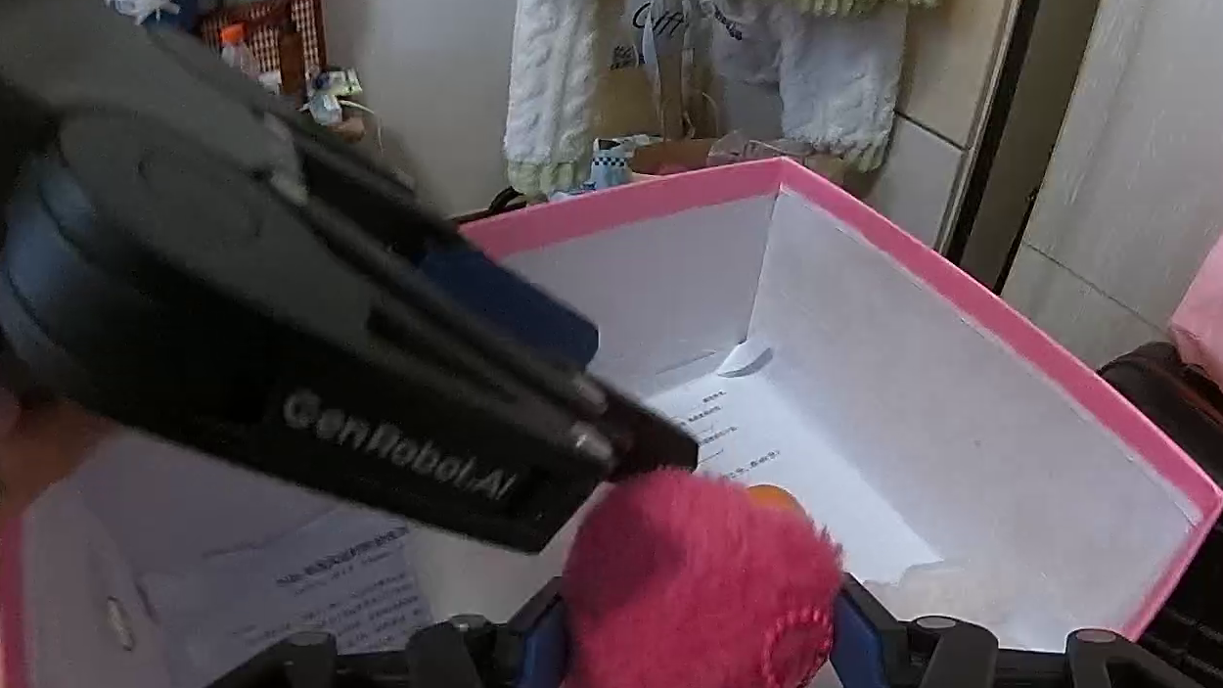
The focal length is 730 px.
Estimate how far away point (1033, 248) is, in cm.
84.6
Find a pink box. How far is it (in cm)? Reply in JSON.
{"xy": [1030, 343], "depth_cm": 21.1}
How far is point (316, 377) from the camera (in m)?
0.064
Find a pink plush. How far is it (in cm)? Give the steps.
Position in the image: (698, 617)
Opposite edges: (566, 609), (834, 609)
Size in the image = 834 - 566 = 268 px
True size ≈ 4.9 cm
Depth = focal length · true size / size in the image = 730 · 4.9 / 268 = 13.3 cm
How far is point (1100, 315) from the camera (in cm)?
80.3
